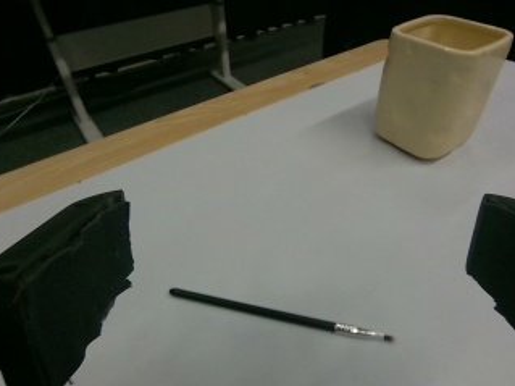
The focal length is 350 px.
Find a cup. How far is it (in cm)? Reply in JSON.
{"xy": [448, 50], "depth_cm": 27.8}
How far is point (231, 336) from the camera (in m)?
0.221
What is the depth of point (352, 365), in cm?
20.7
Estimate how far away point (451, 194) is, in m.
0.314
